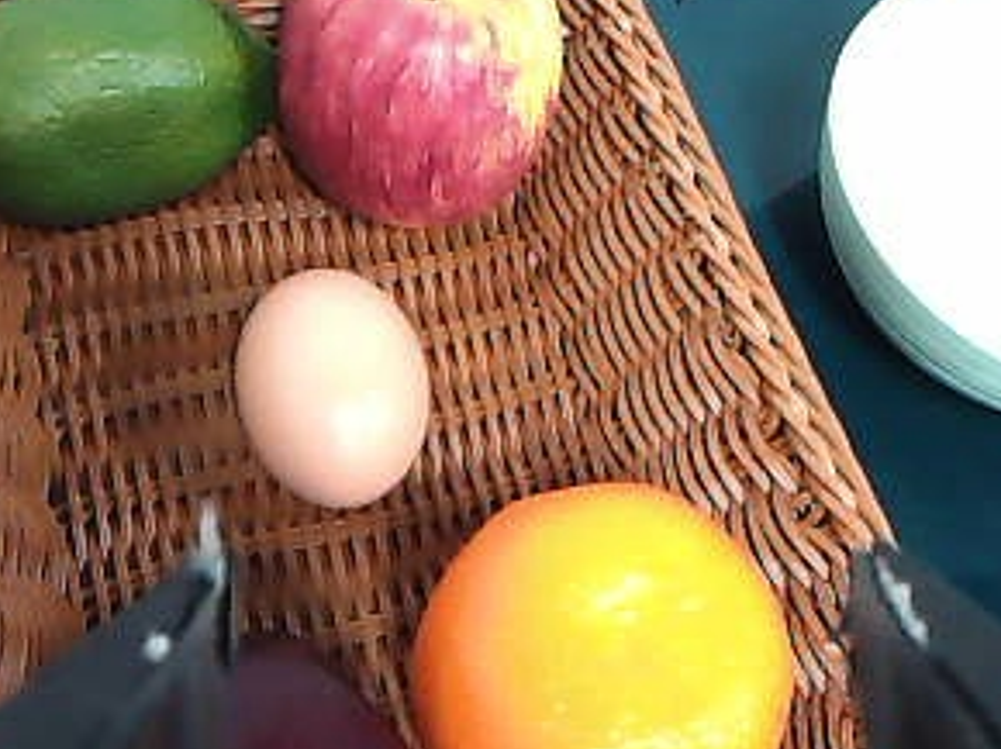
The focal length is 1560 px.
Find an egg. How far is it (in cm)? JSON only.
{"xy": [333, 381], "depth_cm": 34.5}
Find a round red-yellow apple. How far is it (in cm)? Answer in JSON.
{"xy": [419, 50], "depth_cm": 36.0}
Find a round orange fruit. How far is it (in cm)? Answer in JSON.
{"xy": [602, 647], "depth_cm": 30.3}
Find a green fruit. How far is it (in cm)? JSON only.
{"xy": [88, 101], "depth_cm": 35.8}
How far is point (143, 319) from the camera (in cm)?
38.7
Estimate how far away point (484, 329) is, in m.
0.405
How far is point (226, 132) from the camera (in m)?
0.382
